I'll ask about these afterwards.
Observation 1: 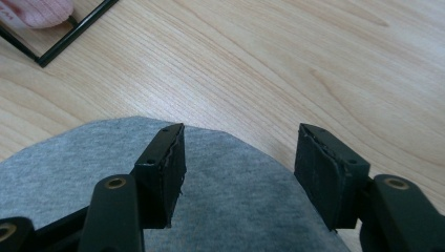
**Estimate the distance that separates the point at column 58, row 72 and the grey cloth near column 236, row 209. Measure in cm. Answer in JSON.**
{"estimate_cm": 13.5}

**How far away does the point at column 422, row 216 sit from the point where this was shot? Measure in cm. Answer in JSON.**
{"estimate_cm": 5.2}

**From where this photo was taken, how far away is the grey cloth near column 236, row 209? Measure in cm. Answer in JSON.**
{"estimate_cm": 10.9}

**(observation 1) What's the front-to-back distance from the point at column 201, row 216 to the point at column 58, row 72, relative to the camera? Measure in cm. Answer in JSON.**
{"estimate_cm": 3.1}

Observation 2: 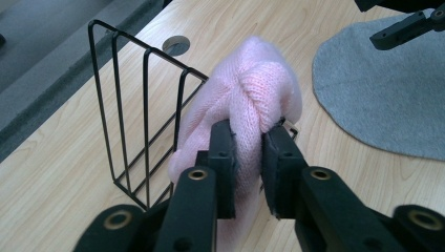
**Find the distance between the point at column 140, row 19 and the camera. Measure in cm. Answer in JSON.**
{"estimate_cm": 133.8}

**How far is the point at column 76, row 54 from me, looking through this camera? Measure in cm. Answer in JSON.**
{"estimate_cm": 123.9}

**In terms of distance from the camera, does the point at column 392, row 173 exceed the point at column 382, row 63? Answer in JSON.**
{"estimate": false}

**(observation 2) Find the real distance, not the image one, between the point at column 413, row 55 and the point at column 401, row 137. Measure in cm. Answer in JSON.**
{"estimate_cm": 14.3}

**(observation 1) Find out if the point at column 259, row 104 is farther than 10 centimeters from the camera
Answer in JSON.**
{"estimate": true}

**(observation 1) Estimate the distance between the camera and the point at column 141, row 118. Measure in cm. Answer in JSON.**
{"estimate_cm": 12.6}

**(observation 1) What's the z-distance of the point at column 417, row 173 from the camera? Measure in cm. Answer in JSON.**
{"estimate_cm": 12.1}

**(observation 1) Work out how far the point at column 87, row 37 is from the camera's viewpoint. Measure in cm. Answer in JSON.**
{"estimate_cm": 14.8}

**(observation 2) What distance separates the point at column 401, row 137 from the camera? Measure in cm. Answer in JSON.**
{"estimate_cm": 28.4}

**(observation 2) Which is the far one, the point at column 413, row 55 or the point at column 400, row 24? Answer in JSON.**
{"estimate": "point at column 413, row 55"}

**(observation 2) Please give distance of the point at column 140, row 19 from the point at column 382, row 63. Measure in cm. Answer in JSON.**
{"estimate_cm": 134.8}

